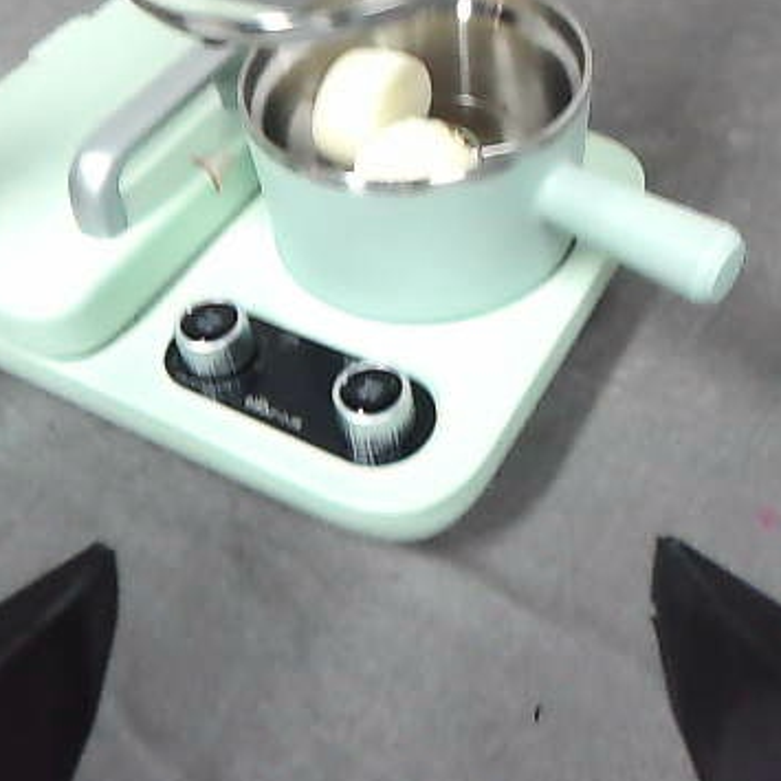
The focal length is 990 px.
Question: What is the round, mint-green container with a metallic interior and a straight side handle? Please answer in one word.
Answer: Pot

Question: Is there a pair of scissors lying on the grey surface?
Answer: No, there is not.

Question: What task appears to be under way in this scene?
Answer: Food appears to be being prepared in a pot on a small cooking appliance.

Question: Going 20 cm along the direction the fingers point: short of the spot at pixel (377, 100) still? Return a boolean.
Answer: true

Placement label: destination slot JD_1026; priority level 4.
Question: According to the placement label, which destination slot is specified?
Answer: JD_1026

